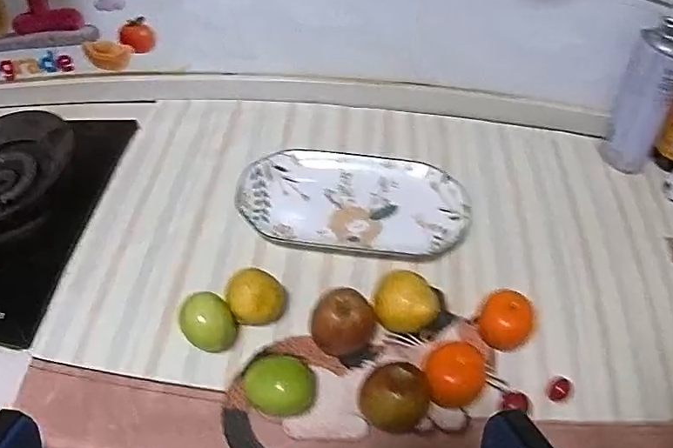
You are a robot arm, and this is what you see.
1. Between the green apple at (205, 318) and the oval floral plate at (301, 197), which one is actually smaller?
The green apple
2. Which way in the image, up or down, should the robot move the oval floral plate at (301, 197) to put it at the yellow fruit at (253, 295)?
Down
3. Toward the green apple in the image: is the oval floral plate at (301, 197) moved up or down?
Down
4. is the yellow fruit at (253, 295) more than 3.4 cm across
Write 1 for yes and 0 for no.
1
